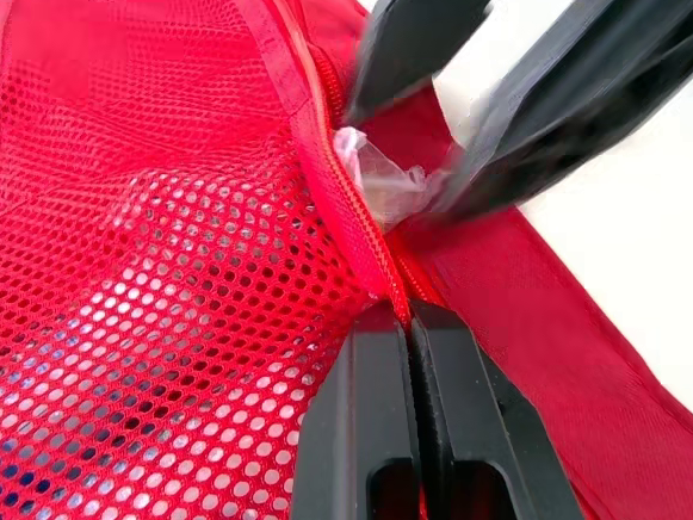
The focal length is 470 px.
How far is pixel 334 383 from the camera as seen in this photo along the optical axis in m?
0.068

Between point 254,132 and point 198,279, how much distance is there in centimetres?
4.6

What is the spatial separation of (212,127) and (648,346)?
4.98 inches

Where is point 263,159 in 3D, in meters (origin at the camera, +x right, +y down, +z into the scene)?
(-0.021, -0.026, 0.122)

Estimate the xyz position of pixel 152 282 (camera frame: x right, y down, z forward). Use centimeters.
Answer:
(-4.5, 0.5, 10.9)

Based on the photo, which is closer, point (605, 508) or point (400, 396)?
point (400, 396)

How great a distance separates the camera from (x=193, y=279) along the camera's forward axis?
0.354ft

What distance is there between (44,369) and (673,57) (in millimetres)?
133

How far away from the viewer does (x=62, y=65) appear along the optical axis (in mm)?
161

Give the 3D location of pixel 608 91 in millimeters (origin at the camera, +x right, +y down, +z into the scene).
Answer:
(44, -28, 77)

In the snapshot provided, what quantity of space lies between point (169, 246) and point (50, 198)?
0.154ft

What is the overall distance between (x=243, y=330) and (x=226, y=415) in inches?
0.74

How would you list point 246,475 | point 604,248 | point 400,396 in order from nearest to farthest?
point 400,396 → point 246,475 → point 604,248

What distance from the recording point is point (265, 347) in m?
0.100

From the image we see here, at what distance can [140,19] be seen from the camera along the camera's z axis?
0.534 feet

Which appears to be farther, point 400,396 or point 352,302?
point 352,302

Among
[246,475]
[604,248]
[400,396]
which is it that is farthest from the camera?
[604,248]

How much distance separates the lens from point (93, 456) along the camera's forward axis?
0.090 metres

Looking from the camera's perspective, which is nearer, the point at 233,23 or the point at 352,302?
the point at 352,302

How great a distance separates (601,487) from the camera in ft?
0.295

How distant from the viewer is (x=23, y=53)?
0.163 metres

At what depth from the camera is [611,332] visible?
0.374 feet

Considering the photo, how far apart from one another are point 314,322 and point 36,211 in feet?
0.285
